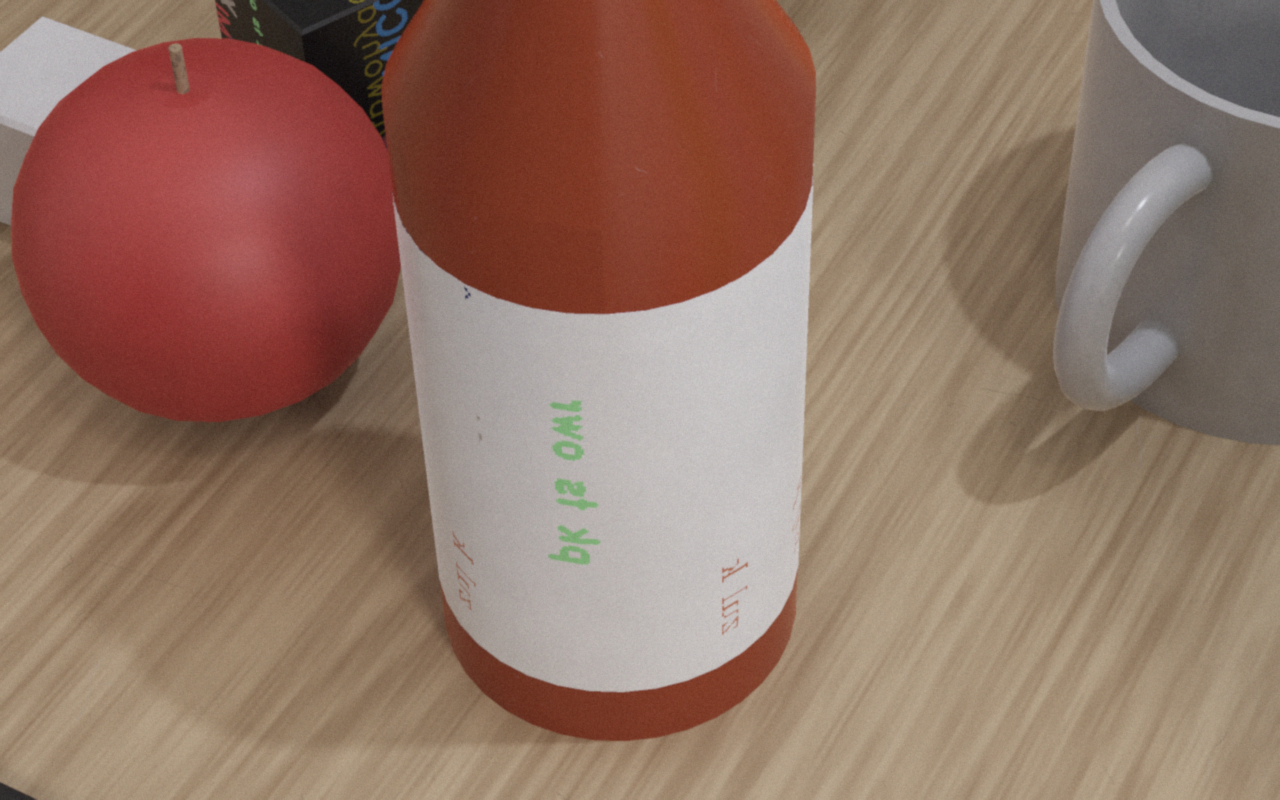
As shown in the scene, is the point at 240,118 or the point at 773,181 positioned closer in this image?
the point at 773,181

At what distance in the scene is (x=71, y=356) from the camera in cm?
48.6

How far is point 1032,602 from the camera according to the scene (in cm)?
47.8

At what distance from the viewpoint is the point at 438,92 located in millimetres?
371

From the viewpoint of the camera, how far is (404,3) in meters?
0.546

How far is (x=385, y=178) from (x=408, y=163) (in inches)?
4.57

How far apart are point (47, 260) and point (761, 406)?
0.152 m

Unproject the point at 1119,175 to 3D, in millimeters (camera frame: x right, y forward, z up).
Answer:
(94, 484, 44)

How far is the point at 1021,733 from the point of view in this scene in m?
0.456

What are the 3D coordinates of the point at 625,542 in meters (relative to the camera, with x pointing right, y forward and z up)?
(-0.002, 0.417, -0.024)

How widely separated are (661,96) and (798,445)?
3.68 inches

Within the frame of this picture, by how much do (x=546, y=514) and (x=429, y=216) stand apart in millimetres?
60

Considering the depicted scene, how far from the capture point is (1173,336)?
0.494 metres

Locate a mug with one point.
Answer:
(1212, 231)

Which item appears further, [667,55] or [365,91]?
[365,91]

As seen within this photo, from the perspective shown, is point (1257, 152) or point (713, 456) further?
point (1257, 152)

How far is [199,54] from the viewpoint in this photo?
0.487 m

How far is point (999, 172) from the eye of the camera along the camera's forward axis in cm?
56.6
